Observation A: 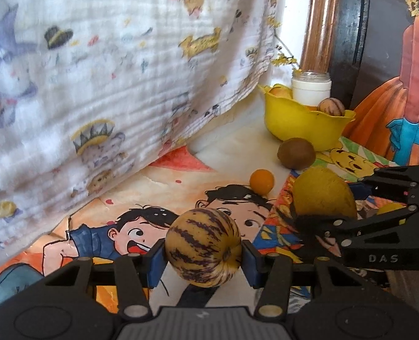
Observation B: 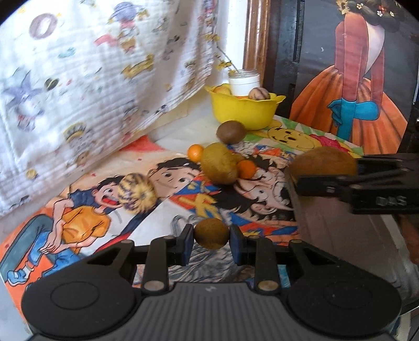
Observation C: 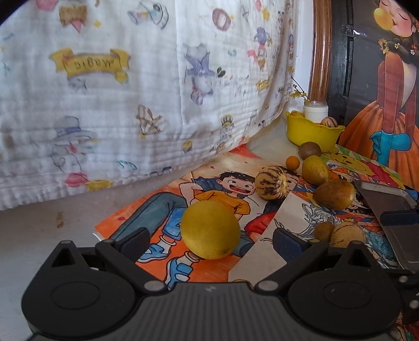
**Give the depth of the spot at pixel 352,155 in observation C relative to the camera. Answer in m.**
0.571

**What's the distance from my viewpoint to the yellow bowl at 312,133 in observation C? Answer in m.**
0.494

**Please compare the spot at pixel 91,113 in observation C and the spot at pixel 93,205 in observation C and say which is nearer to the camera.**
spot at pixel 91,113 in observation C

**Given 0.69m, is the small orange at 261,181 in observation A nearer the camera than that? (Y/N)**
Y

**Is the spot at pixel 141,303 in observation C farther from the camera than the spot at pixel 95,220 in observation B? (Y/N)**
N

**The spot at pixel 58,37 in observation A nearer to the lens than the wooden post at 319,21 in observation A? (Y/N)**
Y

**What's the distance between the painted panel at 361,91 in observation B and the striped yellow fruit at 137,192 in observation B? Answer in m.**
0.898

